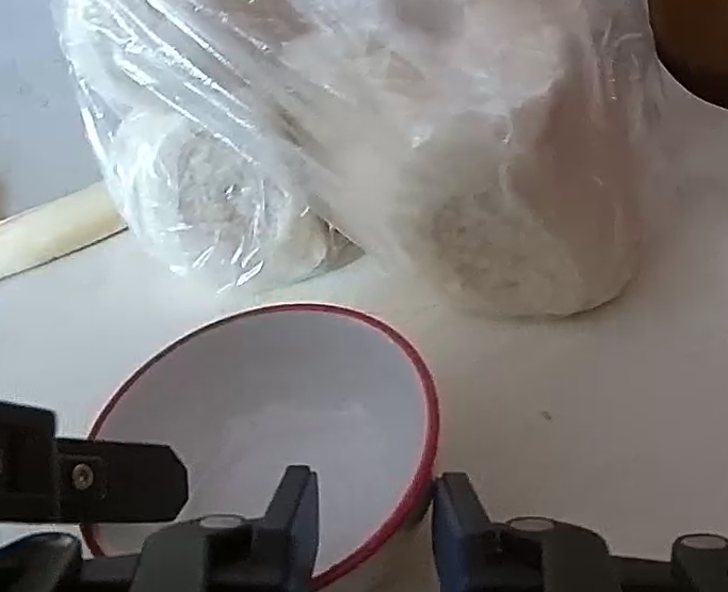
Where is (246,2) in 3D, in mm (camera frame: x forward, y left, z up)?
(230, 36, 90)

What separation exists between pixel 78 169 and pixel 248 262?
12.7 centimetres

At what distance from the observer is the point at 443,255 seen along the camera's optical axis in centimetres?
23.3

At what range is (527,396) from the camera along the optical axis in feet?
0.73

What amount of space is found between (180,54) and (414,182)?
90mm

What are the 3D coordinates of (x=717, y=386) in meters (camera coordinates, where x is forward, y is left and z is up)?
(0.207, -0.100, -0.026)

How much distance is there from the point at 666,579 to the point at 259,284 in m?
0.22

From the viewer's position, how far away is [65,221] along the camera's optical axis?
343mm

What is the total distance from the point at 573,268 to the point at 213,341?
0.343ft

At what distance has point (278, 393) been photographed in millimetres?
188

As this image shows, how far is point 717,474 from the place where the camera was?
185 millimetres

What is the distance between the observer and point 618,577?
8.2cm

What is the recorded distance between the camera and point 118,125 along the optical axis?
0.27 meters

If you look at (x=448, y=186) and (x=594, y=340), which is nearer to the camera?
(x=448, y=186)

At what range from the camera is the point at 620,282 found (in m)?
0.24

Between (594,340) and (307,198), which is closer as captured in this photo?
(594,340)

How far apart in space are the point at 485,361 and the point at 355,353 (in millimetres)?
71

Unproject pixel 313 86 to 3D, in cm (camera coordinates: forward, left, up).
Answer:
(23.4, 1.5, 6.3)

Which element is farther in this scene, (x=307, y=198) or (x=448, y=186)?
(x=307, y=198)

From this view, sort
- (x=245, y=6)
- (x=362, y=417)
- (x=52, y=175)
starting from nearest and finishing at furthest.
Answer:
1. (x=362, y=417)
2. (x=245, y=6)
3. (x=52, y=175)

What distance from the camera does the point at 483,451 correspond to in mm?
212

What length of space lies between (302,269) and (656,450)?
14.6 centimetres

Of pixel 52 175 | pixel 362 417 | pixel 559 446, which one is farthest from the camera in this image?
pixel 52 175
